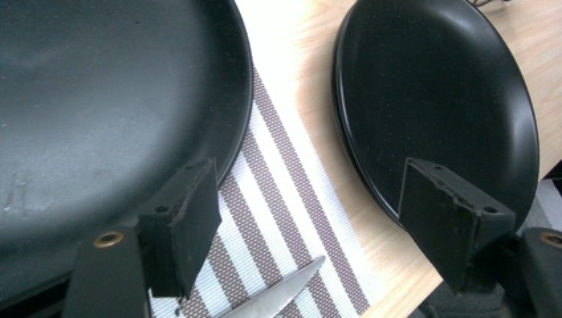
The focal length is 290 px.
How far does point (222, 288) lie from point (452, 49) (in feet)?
0.879

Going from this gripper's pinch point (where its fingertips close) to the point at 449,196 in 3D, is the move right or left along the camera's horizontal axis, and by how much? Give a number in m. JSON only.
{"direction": "right", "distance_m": 0.036}

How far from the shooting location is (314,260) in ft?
0.608

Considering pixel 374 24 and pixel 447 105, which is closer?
pixel 374 24

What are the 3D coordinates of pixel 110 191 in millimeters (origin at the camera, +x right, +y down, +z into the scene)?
(-82, 16, 138)

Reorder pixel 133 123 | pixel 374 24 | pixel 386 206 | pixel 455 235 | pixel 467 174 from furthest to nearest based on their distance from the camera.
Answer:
1. pixel 467 174
2. pixel 374 24
3. pixel 386 206
4. pixel 133 123
5. pixel 455 235

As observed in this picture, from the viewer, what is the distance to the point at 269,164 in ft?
0.604

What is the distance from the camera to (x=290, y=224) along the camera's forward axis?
0.183 metres

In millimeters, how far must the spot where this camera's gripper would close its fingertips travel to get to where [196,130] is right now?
73

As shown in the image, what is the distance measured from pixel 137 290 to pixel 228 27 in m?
0.148

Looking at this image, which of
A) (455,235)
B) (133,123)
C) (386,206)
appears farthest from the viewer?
(386,206)

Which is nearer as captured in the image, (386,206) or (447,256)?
(447,256)

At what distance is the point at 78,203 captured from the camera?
132mm

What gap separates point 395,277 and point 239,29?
198 mm

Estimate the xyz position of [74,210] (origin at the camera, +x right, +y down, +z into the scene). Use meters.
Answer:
(-0.094, 0.023, 0.130)

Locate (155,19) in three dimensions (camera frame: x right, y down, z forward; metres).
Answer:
(-0.070, -0.078, 0.159)

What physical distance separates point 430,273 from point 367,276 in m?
0.062

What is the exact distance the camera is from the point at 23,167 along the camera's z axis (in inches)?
5.00

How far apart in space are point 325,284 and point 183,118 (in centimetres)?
13.5

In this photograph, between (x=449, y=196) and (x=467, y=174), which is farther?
(x=467, y=174)

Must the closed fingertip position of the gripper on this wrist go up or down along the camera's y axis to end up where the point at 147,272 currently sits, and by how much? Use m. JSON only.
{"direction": "down", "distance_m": 0.020}

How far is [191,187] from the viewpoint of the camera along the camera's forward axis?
0.080 m

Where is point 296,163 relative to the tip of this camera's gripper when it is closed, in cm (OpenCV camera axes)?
(0.0, -0.4, 7.8)

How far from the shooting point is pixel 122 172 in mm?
142

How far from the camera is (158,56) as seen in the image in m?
0.158

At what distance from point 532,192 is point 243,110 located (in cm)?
24.8

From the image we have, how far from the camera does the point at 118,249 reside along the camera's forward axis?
0.200ft
